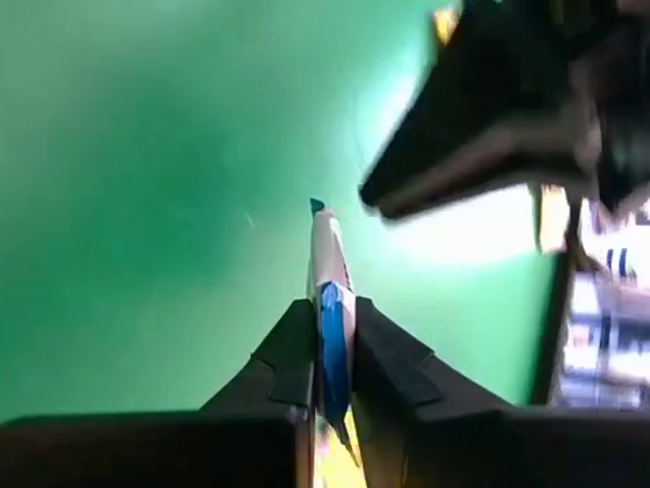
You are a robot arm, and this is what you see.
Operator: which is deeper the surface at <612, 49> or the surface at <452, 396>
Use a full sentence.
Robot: Depth comparison of the surface at <612, 49> and the surface at <452, 396>: the farther is the surface at <612, 49>.
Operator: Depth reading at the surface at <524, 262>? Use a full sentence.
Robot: In camera coordinates, the surface at <524, 262> has a depth of 0.437 m.
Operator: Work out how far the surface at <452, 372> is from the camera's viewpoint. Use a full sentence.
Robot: In camera coordinates, the surface at <452, 372> has a depth of 0.071 m.
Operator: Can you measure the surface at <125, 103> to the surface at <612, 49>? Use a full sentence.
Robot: The real-world distance between the surface at <125, 103> and the surface at <612, 49> is approximately 0.139 m.
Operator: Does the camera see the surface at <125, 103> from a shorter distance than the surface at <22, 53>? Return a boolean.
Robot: false
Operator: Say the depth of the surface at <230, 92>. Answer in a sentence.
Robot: The camera's distance to the surface at <230, 92> comes out to 0.166 m.
